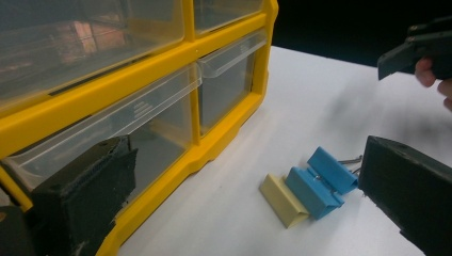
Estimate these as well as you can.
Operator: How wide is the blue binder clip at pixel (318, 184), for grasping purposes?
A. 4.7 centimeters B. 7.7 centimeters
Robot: A. 4.7 centimeters
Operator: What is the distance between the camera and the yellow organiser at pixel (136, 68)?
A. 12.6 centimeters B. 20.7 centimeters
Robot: A. 12.6 centimeters
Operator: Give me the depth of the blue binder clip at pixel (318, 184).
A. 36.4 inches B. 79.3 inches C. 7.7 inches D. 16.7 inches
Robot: C. 7.7 inches
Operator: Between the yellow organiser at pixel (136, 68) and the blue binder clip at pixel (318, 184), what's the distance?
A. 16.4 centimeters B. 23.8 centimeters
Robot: A. 16.4 centimeters
